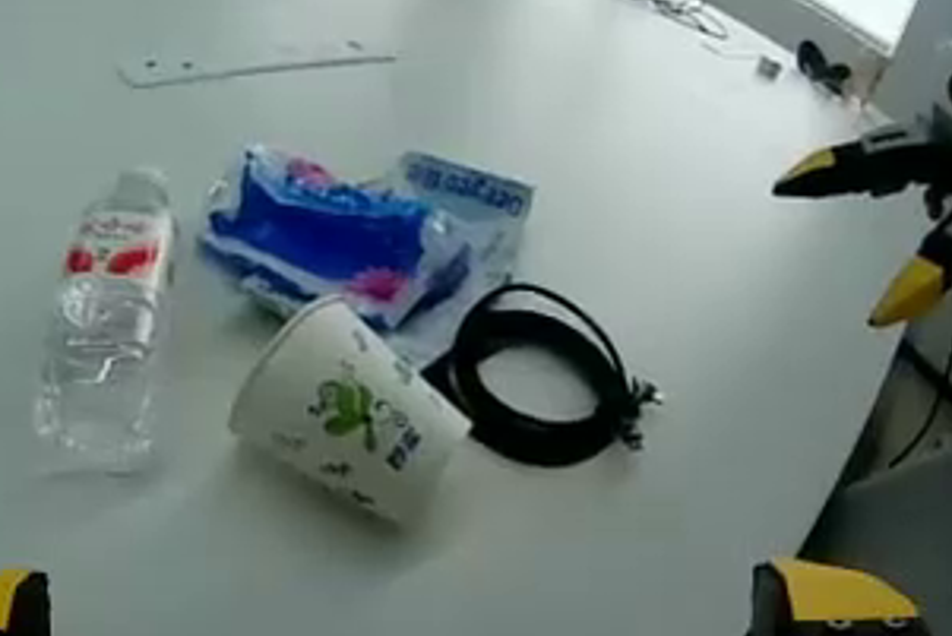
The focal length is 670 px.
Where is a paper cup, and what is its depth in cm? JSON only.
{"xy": [330, 400], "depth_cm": 24.7}
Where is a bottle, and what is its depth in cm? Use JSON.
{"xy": [90, 416], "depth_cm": 24.0}
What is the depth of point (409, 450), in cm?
24.4
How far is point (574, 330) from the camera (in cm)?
38.3
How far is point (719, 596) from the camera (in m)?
0.272
